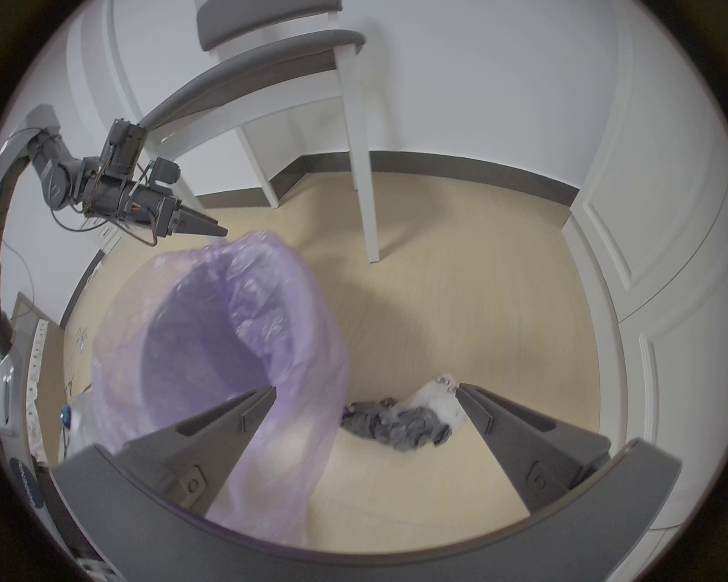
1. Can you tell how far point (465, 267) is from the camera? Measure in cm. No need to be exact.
around 44 cm
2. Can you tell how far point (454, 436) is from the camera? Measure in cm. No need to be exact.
around 26 cm
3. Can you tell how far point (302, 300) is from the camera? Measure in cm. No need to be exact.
around 15 cm
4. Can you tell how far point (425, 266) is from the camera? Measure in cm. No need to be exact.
around 45 cm
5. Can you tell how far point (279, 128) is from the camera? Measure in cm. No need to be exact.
around 59 cm
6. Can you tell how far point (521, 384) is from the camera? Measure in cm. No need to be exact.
around 28 cm
